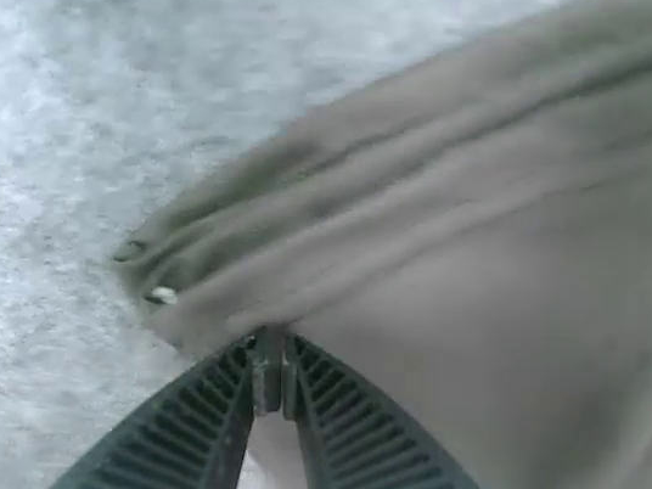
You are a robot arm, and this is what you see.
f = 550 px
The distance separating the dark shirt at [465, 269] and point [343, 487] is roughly 75 mm.
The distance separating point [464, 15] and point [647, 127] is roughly 54 mm.
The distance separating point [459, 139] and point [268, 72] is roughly 48 mm.
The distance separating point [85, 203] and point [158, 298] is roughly 30 mm.
